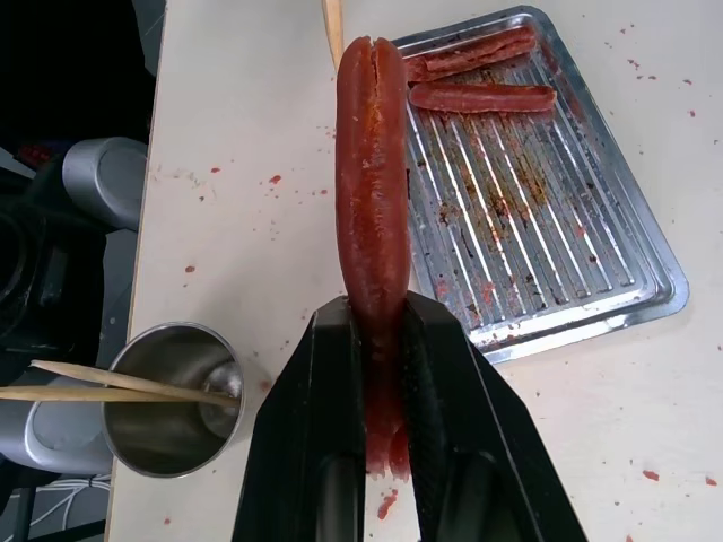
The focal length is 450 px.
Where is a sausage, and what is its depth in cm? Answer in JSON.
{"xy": [441, 96], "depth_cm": 28.7}
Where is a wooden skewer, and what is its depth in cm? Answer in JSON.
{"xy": [76, 372], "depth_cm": 18.7}
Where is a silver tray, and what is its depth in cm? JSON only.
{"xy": [538, 242], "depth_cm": 26.4}
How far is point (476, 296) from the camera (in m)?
0.259
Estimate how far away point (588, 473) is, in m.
0.231
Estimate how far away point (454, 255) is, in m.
0.267
